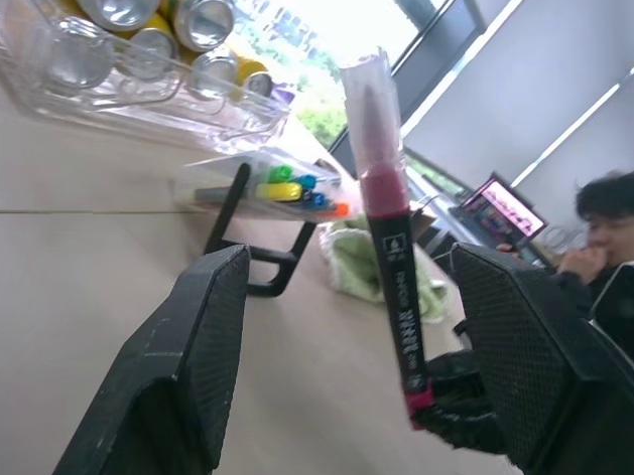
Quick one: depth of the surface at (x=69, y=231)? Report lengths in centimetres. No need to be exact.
Approx. 24 centimetres
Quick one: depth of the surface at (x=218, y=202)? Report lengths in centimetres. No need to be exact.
Approx. 29 centimetres
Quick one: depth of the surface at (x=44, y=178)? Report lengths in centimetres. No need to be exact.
Approx. 26 centimetres
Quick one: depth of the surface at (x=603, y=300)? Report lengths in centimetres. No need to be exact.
Approx. 17 centimetres
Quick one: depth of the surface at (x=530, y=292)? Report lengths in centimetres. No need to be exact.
Approx. 7 centimetres
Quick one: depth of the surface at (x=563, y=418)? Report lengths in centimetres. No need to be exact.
Approx. 6 centimetres
